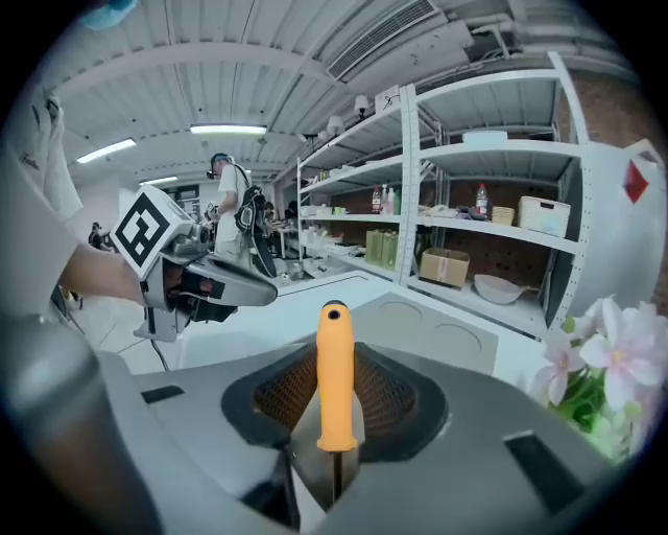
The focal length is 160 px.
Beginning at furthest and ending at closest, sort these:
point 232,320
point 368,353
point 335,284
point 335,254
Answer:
1. point 335,254
2. point 335,284
3. point 232,320
4. point 368,353

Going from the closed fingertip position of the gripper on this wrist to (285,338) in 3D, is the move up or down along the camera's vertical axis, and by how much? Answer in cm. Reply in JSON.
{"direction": "down", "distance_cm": 8.0}

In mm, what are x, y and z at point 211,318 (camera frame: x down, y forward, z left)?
(68, 177, 167)

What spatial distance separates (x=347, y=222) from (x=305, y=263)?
3.127ft

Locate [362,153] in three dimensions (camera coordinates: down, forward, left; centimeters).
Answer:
(-146.2, 173.3, -35.4)

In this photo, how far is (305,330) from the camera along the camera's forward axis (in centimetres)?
30.3

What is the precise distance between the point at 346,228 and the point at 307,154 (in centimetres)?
233.7

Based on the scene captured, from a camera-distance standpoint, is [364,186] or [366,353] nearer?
[366,353]

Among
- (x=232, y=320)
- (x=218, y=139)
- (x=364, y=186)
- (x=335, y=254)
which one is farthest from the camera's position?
(x=218, y=139)

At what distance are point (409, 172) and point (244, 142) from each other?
4.074 m

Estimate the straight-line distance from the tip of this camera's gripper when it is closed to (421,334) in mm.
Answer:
184

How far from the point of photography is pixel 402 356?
165 millimetres

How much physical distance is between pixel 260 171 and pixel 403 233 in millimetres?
5700

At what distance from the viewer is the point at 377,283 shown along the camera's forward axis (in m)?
0.532

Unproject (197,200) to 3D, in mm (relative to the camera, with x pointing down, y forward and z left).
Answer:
(-2392, 4263, 4809)

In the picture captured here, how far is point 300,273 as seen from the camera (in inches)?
103.47

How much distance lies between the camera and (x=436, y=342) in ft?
0.645

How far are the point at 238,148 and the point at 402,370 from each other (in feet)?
16.426

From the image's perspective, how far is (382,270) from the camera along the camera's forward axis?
1238 mm

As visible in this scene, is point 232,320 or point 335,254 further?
point 335,254

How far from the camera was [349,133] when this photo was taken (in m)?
1.243

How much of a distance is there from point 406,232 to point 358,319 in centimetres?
93.2

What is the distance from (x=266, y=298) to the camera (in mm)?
175

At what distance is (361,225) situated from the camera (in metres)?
2.149

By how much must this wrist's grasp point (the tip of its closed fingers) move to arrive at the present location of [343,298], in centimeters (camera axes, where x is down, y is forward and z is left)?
(3.1, 32.8, -3.2)

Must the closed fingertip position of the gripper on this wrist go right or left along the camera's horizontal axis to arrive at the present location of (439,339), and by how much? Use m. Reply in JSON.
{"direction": "right", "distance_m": 0.167}

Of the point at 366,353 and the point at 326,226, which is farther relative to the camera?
the point at 326,226
